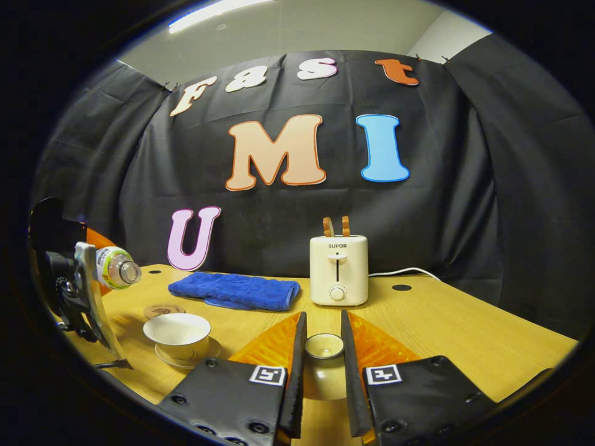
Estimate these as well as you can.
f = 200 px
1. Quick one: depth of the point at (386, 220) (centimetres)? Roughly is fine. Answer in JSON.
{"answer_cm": 63}
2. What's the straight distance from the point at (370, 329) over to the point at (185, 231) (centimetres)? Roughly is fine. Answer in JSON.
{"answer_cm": 98}
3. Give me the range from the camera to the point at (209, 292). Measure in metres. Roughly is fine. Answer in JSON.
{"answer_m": 0.43}
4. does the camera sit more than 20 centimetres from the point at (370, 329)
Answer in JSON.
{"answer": false}
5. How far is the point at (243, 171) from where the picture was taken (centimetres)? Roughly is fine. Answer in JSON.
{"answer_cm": 75}
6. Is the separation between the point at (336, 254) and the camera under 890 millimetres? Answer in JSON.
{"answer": true}
